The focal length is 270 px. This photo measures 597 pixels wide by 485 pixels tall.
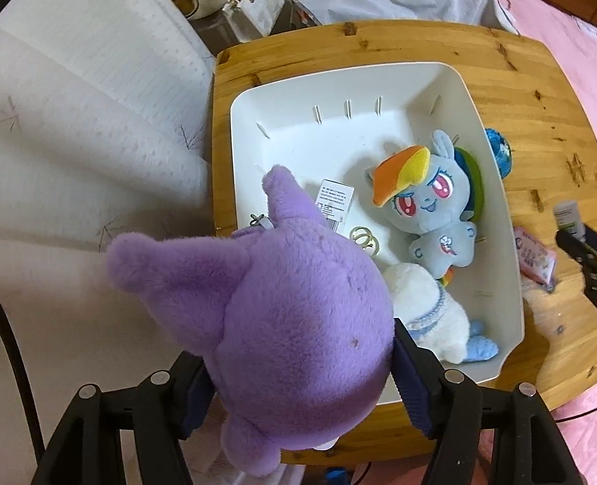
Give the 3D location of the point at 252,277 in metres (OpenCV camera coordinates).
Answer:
(-0.013, 0.010, 0.077)

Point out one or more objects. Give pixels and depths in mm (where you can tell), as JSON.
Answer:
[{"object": "fluffy purple plush toy", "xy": [276, 332], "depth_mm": 75}, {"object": "white plastic bin", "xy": [457, 87]}]

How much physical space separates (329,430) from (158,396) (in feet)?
0.19

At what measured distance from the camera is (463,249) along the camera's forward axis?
8.30 inches

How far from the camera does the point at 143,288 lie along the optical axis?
6.2 cm

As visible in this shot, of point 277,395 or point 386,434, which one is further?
point 386,434

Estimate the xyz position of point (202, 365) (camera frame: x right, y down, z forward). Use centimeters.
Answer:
(-3.4, 4.3, 8.4)

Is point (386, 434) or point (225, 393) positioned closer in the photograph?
point (225, 393)

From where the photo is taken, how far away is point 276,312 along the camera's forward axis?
0.247ft

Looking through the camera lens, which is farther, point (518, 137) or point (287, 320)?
point (518, 137)

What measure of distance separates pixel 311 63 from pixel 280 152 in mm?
137

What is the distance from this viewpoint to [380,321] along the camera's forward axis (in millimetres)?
88

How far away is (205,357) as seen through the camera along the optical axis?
0.251 ft

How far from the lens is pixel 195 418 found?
67mm

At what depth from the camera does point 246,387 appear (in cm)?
7.5

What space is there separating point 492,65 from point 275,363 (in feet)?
1.72

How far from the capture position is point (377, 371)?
0.09m

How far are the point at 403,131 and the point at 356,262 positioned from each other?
0.834 feet
